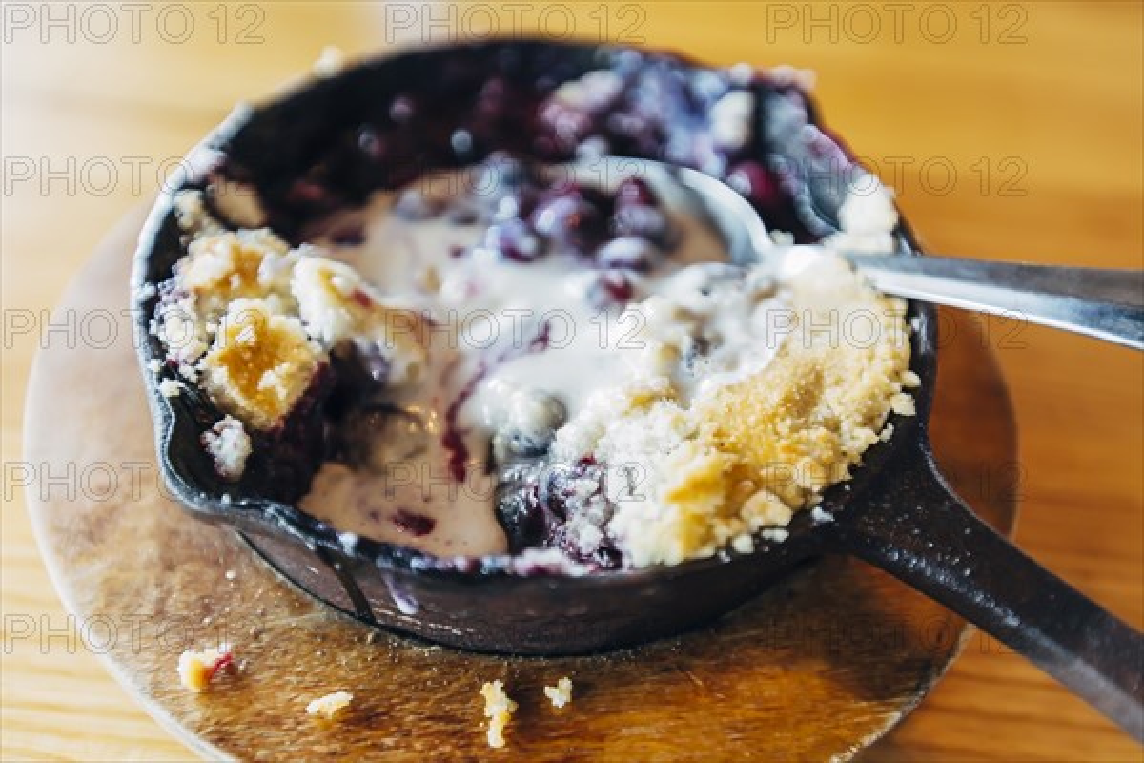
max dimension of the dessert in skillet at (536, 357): 6.1 inches
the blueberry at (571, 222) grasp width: 0.5 inches
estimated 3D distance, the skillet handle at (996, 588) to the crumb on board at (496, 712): 3.8 inches
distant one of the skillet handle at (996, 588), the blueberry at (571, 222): the blueberry
